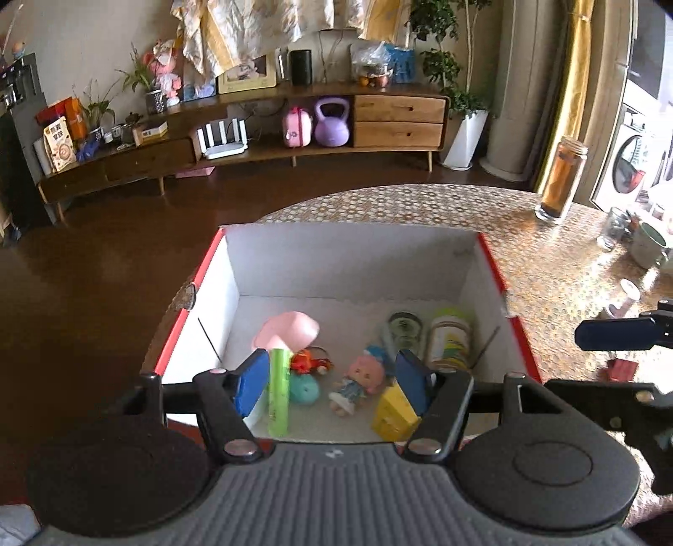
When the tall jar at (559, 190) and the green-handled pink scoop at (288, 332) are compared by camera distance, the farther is the tall jar.
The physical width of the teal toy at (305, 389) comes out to 28 mm.
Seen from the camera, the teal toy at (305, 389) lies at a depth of 277 mm.
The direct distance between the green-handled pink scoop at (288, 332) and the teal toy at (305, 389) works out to 56 mm.
